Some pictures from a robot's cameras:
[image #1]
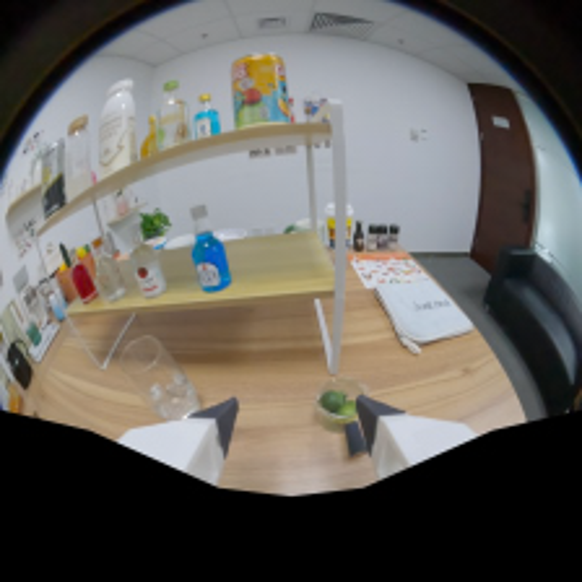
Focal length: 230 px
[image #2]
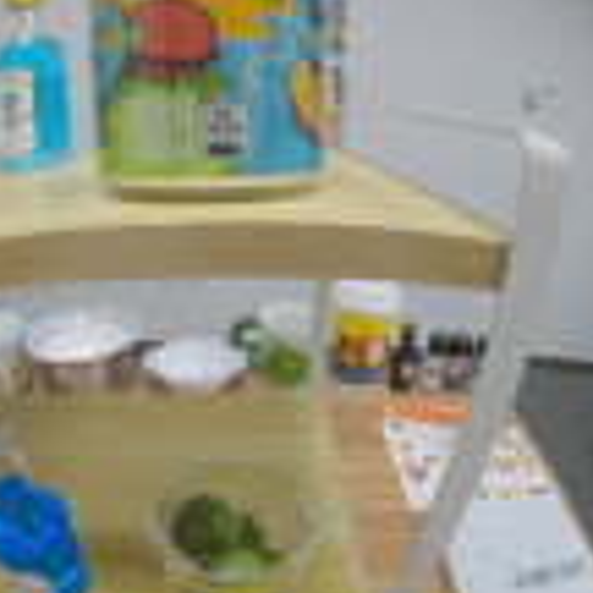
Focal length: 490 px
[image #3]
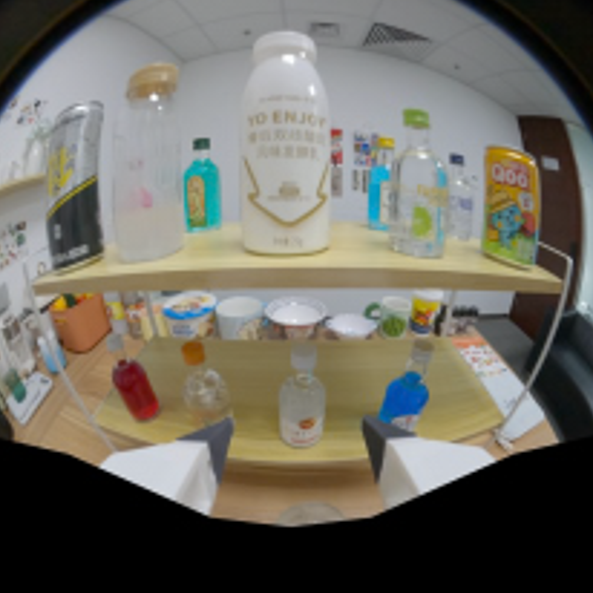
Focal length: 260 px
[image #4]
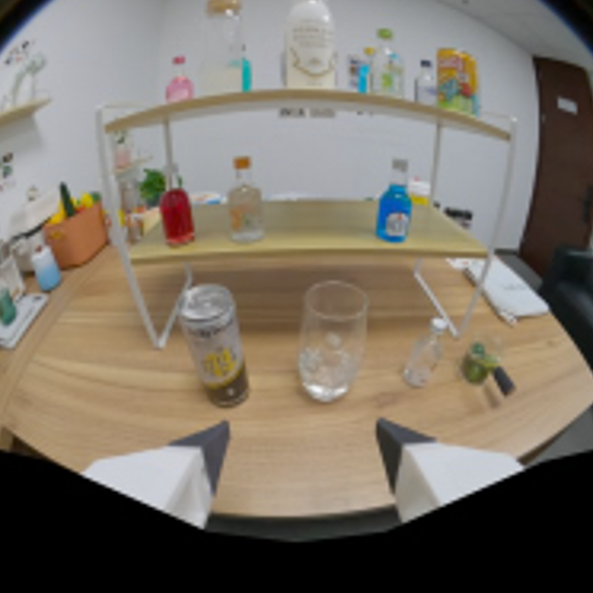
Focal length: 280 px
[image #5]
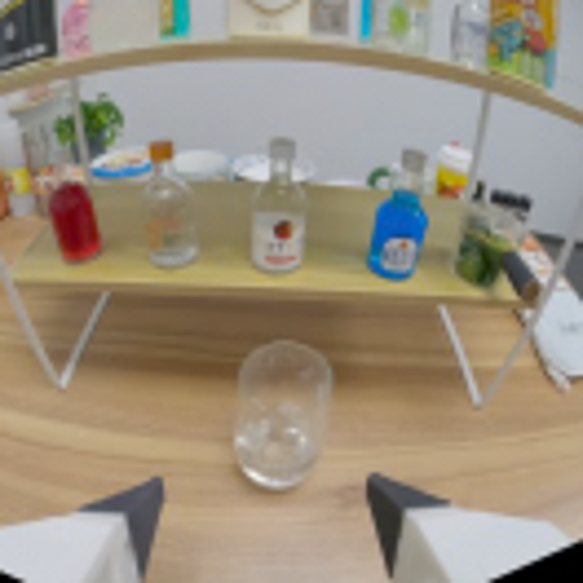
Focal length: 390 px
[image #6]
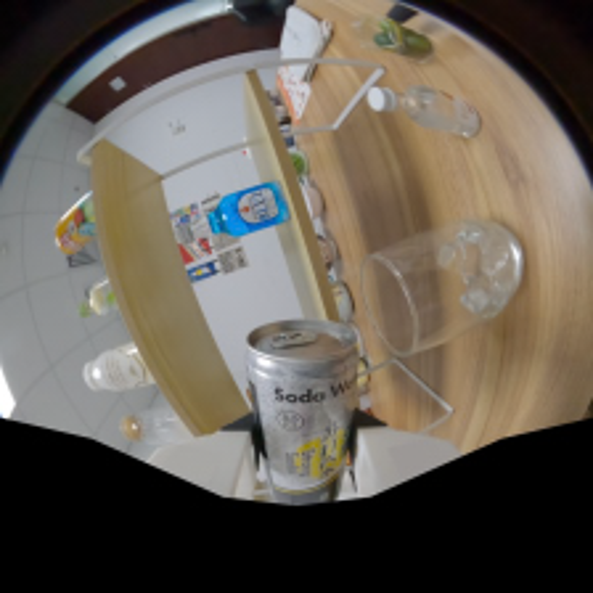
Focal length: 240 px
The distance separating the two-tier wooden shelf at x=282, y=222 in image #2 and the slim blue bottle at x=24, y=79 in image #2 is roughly 15.9 cm.
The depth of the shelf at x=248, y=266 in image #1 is 30.8 cm.
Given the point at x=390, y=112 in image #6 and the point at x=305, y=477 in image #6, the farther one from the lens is the point at x=390, y=112 in image #6.
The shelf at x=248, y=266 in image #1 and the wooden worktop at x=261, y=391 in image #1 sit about 18.5 cm from each other.
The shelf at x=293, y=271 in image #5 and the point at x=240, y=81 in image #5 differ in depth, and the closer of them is the shelf at x=293, y=271 in image #5.
